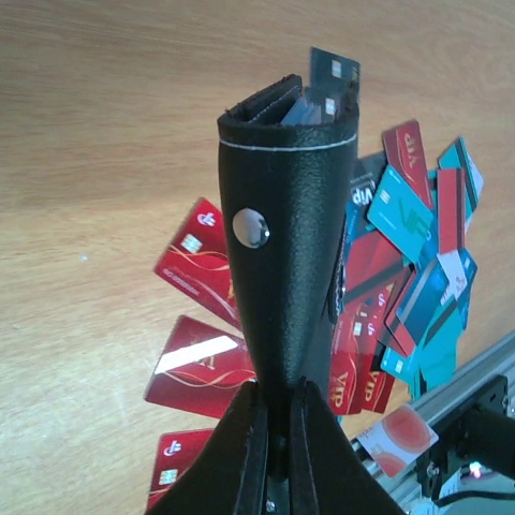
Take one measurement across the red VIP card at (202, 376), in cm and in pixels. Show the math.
Actual size: about 5.3 cm
Endpoints: (188, 411), (222, 331)
Size in pixels = sqrt((222 - 188)^2 + (411 - 331)^2) = 87 px
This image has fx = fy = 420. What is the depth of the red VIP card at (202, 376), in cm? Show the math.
Depth = focal length * actual size / size in pixels = 420 * 5.3 / 87 = 25.6 cm
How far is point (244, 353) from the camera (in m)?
0.284
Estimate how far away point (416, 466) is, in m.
0.440
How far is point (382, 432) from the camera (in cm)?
41.4
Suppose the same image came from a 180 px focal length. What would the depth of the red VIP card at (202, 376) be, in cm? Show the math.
Depth = focal length * actual size / size in pixels = 180 * 5.3 / 87 = 11.0 cm
